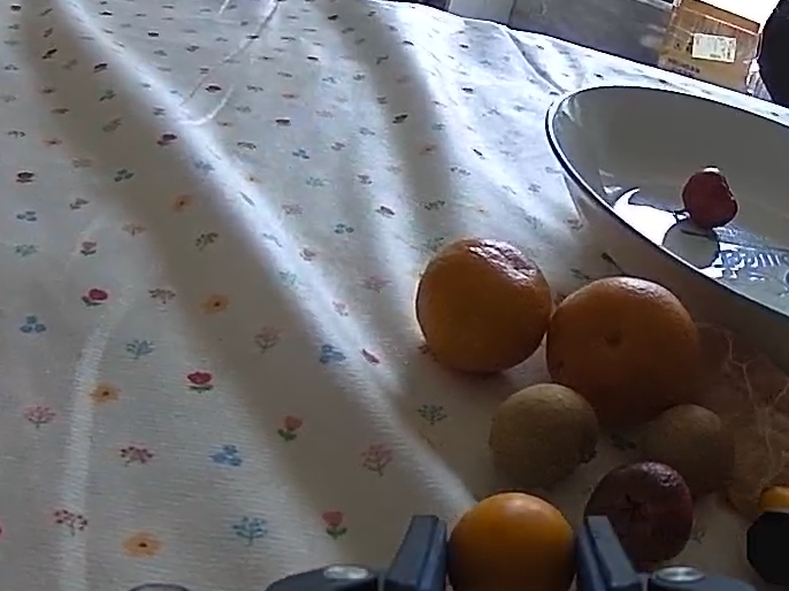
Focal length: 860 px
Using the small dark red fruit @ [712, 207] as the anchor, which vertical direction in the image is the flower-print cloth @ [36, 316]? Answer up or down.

down

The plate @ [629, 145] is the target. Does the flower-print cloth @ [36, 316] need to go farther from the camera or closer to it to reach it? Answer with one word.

farther

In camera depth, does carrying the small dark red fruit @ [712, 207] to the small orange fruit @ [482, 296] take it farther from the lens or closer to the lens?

closer

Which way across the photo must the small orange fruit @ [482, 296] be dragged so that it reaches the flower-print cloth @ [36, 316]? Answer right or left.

left

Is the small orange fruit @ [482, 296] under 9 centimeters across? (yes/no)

yes

